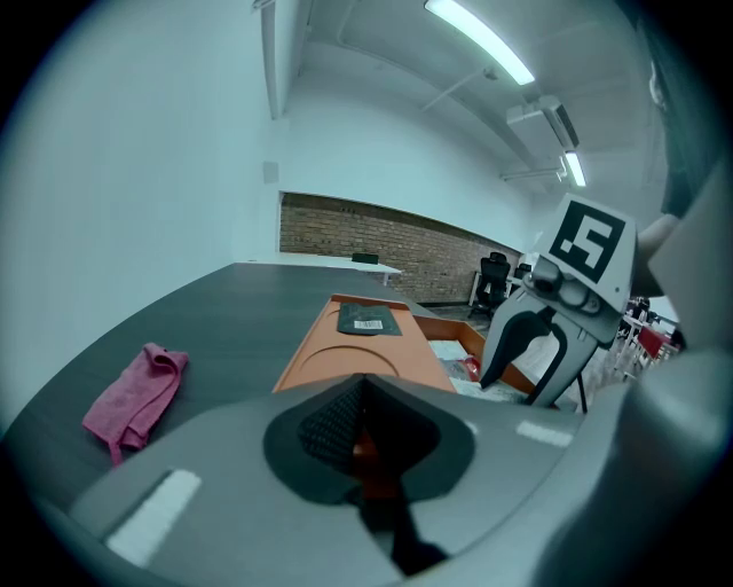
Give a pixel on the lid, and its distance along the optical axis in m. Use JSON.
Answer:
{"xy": [343, 355], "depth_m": 0.152}

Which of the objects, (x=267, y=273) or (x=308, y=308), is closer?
(x=308, y=308)

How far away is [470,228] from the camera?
2296mm

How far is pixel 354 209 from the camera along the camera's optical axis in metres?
1.824

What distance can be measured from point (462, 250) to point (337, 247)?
199.1 cm

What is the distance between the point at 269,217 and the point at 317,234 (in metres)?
0.528

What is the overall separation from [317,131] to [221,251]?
5.163 ft

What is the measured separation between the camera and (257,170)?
1.042 meters

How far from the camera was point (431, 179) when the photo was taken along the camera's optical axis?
188.7 centimetres

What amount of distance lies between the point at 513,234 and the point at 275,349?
4201mm

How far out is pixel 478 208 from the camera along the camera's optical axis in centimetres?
225.0

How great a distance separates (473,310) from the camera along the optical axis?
2484 mm

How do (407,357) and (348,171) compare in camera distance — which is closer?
(407,357)

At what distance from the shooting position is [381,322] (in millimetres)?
221

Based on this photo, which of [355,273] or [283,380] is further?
[355,273]

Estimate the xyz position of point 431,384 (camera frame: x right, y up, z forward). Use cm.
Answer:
(5.7, -7.8, 12.6)

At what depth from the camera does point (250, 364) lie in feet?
0.667

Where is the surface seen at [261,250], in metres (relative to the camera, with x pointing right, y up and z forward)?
(-0.908, 0.359, 1.426)
